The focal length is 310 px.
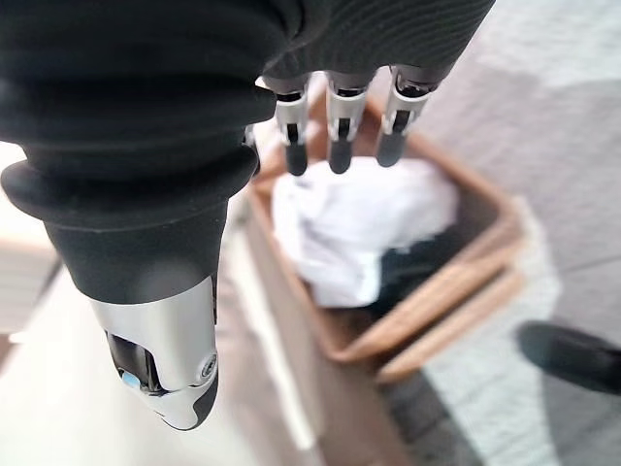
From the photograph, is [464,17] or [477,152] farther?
[477,152]

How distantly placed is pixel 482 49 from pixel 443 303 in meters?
0.615

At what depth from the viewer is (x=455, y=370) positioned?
527 mm

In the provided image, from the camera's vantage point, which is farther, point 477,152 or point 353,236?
point 477,152

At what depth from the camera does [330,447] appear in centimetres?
37.2

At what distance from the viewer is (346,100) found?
13.7 centimetres

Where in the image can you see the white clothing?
(359, 229)

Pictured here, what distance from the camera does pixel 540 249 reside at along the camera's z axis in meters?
0.519

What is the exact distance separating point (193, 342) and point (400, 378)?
1.840ft

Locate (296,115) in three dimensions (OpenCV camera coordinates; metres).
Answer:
(-0.001, -0.058, 0.135)

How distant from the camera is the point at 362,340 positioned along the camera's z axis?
1.309 feet

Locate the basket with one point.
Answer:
(485, 282)

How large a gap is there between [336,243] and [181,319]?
0.367 m

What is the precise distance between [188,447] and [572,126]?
0.771 m

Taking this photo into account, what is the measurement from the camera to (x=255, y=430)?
1.199 ft

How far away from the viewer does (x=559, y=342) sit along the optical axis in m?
0.460

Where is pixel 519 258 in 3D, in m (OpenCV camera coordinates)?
(0.379, 0.019, 0.530)

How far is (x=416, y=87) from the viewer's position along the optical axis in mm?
125

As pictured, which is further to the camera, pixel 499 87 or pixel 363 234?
pixel 499 87
